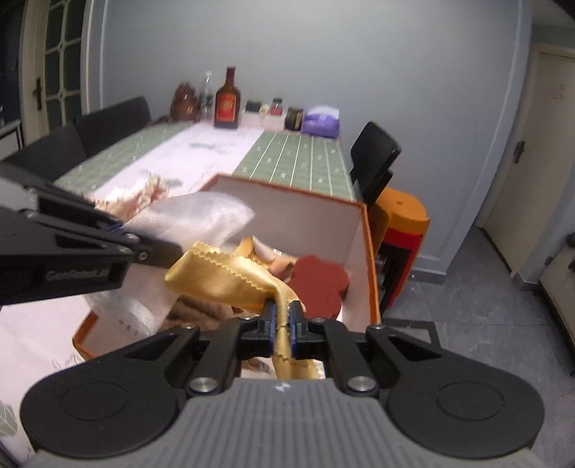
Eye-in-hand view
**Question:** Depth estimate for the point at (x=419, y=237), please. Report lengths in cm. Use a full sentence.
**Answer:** Along the camera's viewing axis, the point at (x=419, y=237) is 102.2 cm out.

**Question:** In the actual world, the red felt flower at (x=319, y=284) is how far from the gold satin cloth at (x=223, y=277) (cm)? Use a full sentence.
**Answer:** The distance of the red felt flower at (x=319, y=284) from the gold satin cloth at (x=223, y=277) is about 21.1 cm.

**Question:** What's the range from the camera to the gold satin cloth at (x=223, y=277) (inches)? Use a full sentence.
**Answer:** The distance between the lens and the gold satin cloth at (x=223, y=277) is 5.9 in.

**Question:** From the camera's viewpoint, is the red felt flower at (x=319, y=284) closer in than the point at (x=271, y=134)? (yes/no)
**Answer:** yes

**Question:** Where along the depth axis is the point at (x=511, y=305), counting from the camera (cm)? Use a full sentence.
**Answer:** The point at (x=511, y=305) has a depth from the camera of 145.2 cm.

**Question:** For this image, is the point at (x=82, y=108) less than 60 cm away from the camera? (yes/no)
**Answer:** no

